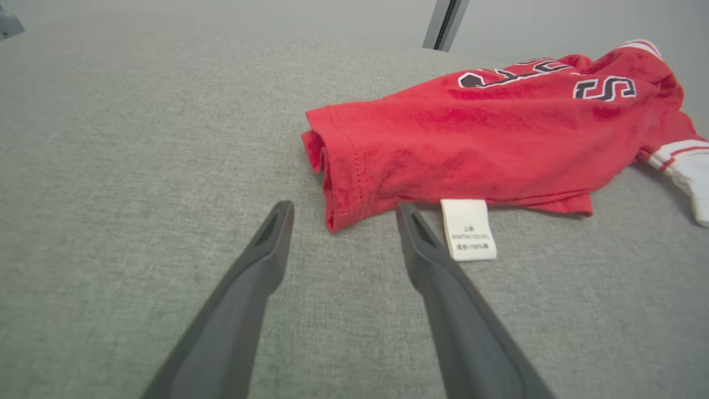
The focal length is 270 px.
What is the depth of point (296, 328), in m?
0.107
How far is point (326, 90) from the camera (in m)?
0.224
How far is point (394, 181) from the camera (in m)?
0.140
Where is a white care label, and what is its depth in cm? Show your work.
Position in the image: (468, 229)
Edge pixels: (463, 199), (474, 261)
Span in pixels = sqrt((474 - 463)^2 + (261 - 199)^2) = 63 px
Real span ≈ 3.2 cm
Depth = focal length * real span / span in pixels = 270 * 3.2 / 63 = 13.7 cm
